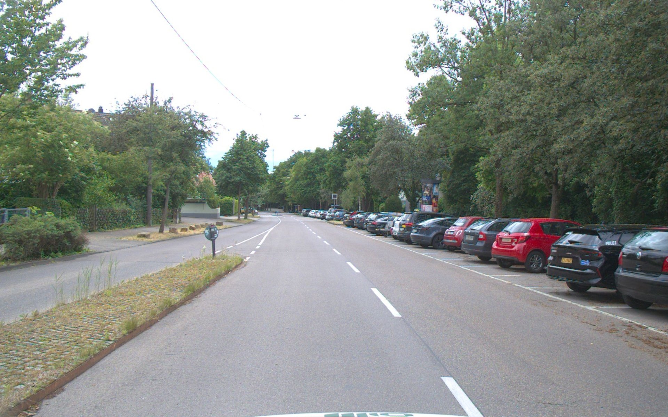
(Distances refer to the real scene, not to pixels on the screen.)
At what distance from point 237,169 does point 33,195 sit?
37244mm

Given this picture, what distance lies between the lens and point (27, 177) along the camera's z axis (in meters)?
21.5

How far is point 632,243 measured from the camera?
9.89 meters

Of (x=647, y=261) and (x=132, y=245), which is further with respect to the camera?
(x=132, y=245)

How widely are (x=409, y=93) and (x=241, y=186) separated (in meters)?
38.2

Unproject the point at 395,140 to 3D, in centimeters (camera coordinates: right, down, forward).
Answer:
(493, -550, 4992)

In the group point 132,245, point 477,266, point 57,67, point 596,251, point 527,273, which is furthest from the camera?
point 132,245

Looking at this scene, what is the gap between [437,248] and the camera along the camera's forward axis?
24919 mm

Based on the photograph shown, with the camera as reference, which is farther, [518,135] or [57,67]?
[518,135]

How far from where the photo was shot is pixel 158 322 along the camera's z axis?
7.32 meters

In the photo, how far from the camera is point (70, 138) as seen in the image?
2276cm

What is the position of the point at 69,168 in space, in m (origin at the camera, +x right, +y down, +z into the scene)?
(-10.96, -1.42, 22.77)

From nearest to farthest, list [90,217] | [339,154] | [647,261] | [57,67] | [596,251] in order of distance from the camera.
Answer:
[647,261] → [596,251] → [57,67] → [90,217] → [339,154]

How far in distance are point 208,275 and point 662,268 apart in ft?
27.3

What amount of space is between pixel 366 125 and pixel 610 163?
64102mm

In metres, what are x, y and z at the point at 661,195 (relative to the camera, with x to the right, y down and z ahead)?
(13.73, -0.39, 23.91)

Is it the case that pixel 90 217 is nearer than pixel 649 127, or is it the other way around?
pixel 649 127

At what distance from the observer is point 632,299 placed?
989cm

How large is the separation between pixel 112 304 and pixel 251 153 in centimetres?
5568

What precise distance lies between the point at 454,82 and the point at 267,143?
4190 cm

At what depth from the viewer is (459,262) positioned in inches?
727

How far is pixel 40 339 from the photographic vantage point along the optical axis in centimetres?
601

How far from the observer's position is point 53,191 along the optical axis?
2373 centimetres
